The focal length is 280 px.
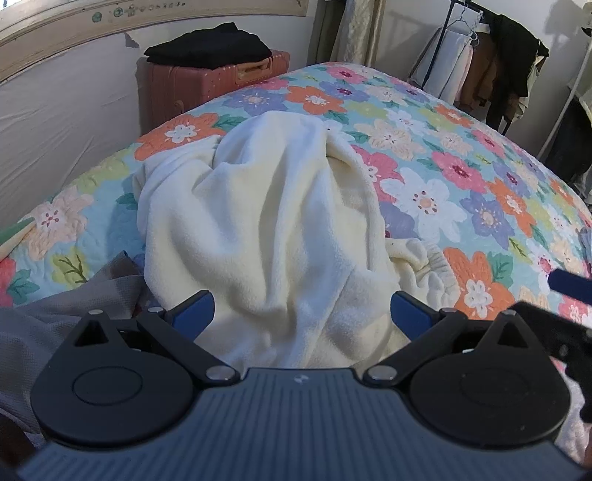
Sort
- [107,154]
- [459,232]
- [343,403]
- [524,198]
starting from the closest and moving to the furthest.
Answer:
[343,403], [459,232], [524,198], [107,154]

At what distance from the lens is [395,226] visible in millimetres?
390

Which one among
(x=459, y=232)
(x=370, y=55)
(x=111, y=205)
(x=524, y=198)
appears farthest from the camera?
(x=370, y=55)

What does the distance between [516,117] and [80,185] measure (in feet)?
5.866

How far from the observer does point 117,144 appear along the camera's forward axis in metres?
0.745

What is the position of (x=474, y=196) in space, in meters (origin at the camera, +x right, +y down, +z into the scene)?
(0.372, -0.067, 0.501)

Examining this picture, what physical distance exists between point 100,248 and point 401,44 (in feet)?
6.305

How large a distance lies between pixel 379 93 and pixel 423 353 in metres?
0.935

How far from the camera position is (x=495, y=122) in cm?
113.9

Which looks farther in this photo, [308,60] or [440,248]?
[308,60]

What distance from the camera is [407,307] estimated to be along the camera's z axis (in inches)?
4.32

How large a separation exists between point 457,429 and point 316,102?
0.728 m

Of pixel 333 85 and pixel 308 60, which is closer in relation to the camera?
pixel 333 85

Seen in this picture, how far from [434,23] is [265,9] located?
1069 millimetres

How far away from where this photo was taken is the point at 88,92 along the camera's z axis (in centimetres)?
54.6

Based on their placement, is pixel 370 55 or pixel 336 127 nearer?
pixel 336 127

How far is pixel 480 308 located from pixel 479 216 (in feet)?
0.723

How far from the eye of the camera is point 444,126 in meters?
0.761

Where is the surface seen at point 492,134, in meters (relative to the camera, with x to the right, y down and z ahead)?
(0.775, -0.376, 0.863)

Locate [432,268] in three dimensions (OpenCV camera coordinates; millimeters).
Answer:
(172, 53, 325)

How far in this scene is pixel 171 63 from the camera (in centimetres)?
60.9

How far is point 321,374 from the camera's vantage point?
0.194ft

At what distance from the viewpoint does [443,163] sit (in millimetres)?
568
